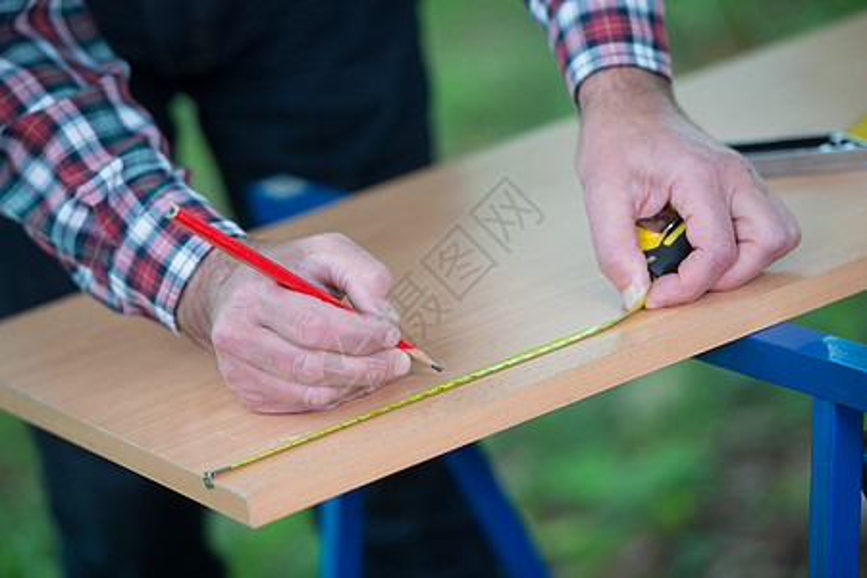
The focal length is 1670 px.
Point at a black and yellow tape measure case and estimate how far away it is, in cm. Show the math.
Pixel: (663, 247)
Edge pixels: (652, 274), (679, 216)
Apparent span = √((679 − 652)² + (274 − 216)²) = 64 px
Real span ≈ 3.9 cm
Depth = focal length × real span ÷ apparent span = 1670 × 3.9 ÷ 64 = 101.8 cm
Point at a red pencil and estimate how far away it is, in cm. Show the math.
Pixel: (272, 268)
Edge pixels: (170, 210), (442, 367)
Apparent span = √((442 − 170)² + (367 − 210)²) = 314 px
Real span ≈ 17.6 cm
Depth = focal length × real span ÷ apparent span = 1670 × 17.6 ÷ 314 = 93.6 cm
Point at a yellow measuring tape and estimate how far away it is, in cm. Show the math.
Pixel: (426, 392)
Edge pixels: (203, 476), (646, 295)
Apparent span = √((646 − 203)² + (476 − 295)²) = 479 px
Real span ≈ 28.0 cm
Depth = focal length × real span ÷ apparent span = 1670 × 28.0 ÷ 479 = 97.6 cm
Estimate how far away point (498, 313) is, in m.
1.058
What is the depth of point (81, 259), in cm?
111.0
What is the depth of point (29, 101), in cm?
110.1
